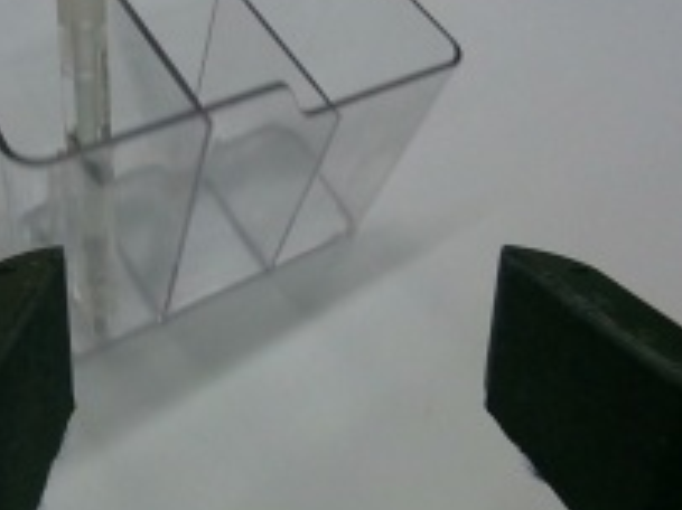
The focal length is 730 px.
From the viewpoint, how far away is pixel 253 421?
222 millimetres

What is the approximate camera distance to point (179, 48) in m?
0.214

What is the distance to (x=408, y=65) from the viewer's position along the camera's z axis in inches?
8.56

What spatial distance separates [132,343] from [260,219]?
0.059 m

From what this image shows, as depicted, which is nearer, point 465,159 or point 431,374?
point 431,374

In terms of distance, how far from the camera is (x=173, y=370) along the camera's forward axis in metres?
0.223

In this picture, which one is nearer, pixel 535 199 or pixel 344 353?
pixel 344 353

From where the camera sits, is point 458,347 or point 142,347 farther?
point 458,347

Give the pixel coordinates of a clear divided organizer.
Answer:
(183,115)

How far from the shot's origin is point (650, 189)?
1.091 ft

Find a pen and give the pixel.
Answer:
[75, 45]

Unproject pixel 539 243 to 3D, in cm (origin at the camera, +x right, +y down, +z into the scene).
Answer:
(7.5, -0.5, 29.7)

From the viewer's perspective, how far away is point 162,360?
223 mm

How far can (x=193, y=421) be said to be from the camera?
216 millimetres

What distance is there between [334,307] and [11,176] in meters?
0.140

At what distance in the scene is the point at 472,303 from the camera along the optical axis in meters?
0.272

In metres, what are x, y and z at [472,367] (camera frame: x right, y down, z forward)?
(0.043, 0.038, 0.257)

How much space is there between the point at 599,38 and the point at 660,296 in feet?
0.488

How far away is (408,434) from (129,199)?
12.4 cm
